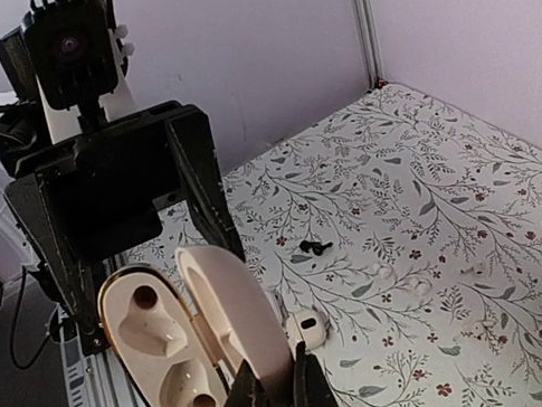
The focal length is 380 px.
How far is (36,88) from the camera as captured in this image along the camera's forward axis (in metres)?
0.214

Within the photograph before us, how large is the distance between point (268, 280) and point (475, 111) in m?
0.514

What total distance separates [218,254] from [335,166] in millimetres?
618

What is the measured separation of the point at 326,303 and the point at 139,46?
53.6 cm

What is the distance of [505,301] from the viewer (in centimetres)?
40.8

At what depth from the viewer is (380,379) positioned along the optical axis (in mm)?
399

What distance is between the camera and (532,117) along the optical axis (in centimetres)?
54.5

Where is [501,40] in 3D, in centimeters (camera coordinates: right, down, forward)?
(38.9, -26.7, 52.0)

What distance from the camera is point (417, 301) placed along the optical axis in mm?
454

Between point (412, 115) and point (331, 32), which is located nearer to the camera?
point (412, 115)

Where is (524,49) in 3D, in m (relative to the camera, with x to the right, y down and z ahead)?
(0.412, -0.241, 0.487)

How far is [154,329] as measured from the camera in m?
0.095

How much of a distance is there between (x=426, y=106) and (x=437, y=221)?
1.056 ft

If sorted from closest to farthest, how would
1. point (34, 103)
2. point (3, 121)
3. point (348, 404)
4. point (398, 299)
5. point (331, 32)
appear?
point (34, 103) → point (3, 121) → point (348, 404) → point (398, 299) → point (331, 32)

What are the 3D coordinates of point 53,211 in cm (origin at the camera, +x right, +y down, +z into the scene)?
(-9.6, 0.5, 15.0)

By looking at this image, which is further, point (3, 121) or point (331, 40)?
point (331, 40)

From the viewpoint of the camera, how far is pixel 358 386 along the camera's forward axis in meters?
0.402

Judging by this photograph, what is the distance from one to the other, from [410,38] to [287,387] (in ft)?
2.620

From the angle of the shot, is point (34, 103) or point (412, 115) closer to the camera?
point (34, 103)

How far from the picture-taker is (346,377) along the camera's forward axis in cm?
41.3

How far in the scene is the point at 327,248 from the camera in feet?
1.840

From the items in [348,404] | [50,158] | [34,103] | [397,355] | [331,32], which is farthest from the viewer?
[331,32]

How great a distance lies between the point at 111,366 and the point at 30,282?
33.6 centimetres
